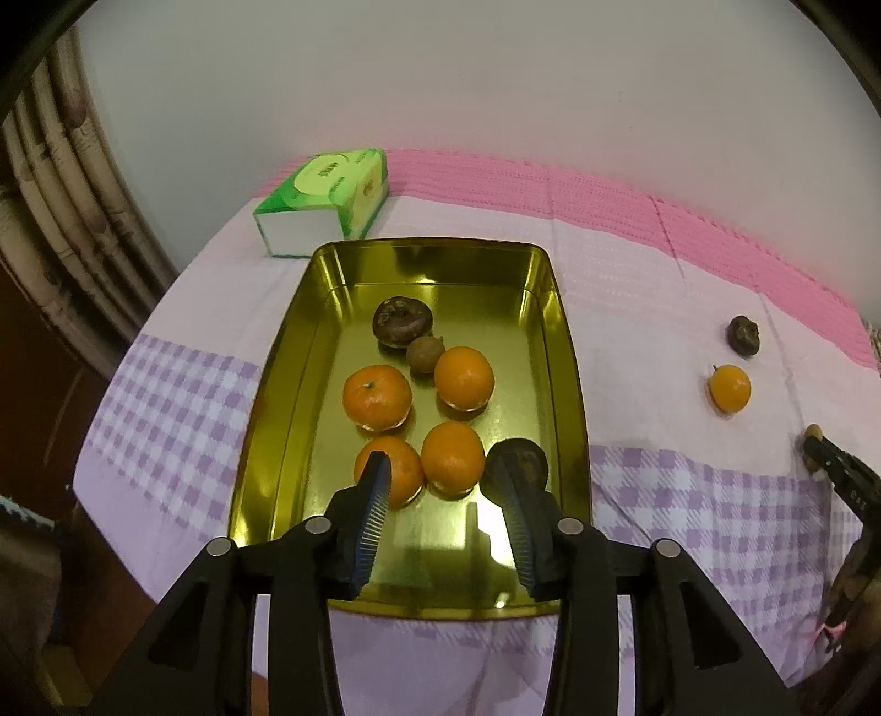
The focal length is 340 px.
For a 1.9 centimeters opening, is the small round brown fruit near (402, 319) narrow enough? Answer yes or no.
No.
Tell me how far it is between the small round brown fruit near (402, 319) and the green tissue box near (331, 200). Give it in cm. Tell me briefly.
roughly 13.3 centimeters
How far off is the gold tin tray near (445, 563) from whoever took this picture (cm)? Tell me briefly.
Around 17.1 centimeters.
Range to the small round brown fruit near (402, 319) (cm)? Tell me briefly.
Depth: 23.0 centimeters.
